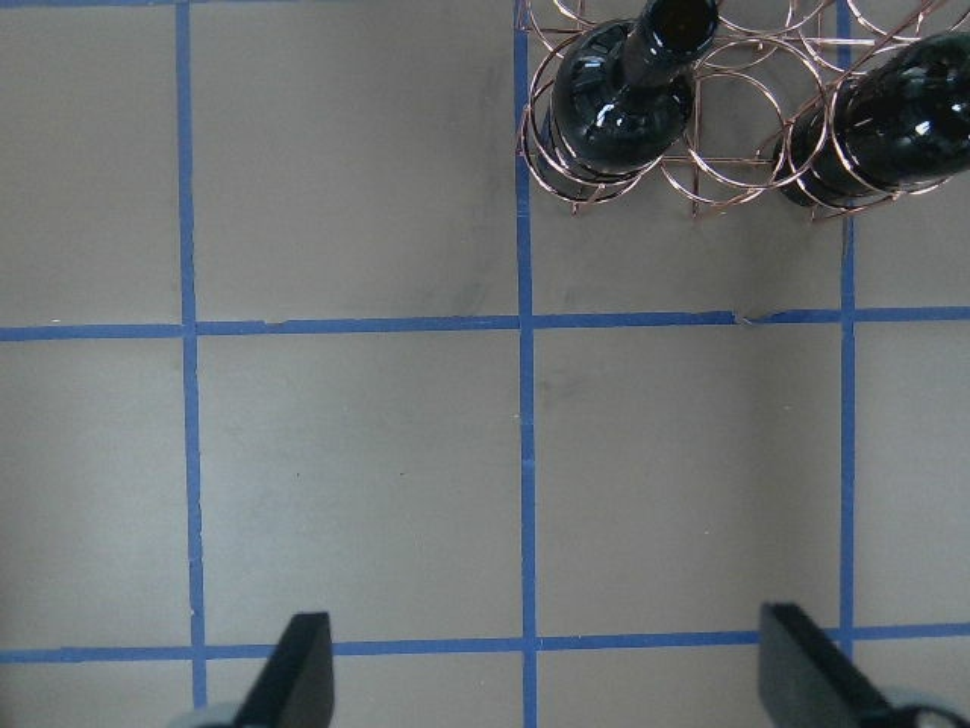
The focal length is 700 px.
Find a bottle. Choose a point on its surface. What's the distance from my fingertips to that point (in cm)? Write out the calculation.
Where the fingertips would meet: pixel (541, 623), depth ~ 16.0 cm
Bottle: pixel (622, 105), depth ~ 32.7 cm
Forward = object depth - fingertip depth = 32.7 - 16.0 = 16.7 cm
Right of the fingertips ~ 4.9 cm
Down from the fingertips ~ -17.9 cm
Straight-line distance = sqrt(forward**2 + right**2 + down**2) = sqrt(16.7**2 + 4.9**2 + (-17.9)**2) = 25.0 cm
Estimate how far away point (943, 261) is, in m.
0.52
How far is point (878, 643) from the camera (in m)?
0.53
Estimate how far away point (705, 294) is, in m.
0.51
